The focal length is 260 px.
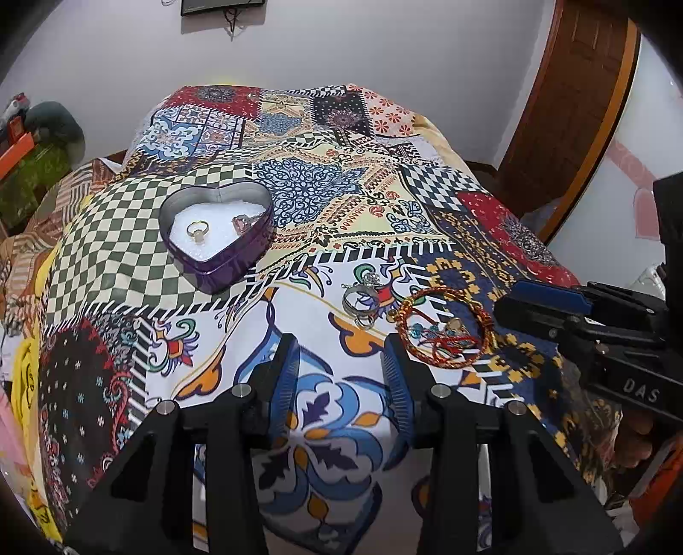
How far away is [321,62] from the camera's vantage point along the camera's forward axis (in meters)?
1.02

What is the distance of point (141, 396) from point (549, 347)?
0.25m

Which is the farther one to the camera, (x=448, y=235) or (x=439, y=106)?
(x=439, y=106)

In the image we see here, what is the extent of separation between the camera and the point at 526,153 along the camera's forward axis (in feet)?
4.82

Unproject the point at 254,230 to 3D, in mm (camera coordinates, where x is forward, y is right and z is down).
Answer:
(183, -65, -33)

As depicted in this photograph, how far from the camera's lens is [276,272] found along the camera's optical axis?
0.17m

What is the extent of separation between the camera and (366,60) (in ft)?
3.48

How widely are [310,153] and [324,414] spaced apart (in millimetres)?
324

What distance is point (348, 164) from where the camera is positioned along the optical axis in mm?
305

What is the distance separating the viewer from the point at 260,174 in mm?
261

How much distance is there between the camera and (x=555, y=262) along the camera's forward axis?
27.2 cm

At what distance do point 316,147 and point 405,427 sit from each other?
355 millimetres

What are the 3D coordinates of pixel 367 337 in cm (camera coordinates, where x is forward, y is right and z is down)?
(13.8, 1.4, 3.3)

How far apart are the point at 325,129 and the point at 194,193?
29.3 centimetres

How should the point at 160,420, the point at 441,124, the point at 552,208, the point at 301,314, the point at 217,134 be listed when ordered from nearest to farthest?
the point at 160,420 < the point at 301,314 < the point at 217,134 < the point at 552,208 < the point at 441,124

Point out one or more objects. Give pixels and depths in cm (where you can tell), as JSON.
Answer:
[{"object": "pink-stone ring", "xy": [243, 221]}, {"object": "patchwork bedspread", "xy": [324, 200]}, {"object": "wooden door", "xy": [568, 106]}, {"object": "gold ring", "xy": [197, 230]}, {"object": "purple heart-shaped tin", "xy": [222, 261], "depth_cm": 16.5}]

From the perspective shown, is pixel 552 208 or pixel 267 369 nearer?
pixel 267 369

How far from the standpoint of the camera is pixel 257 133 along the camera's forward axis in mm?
476
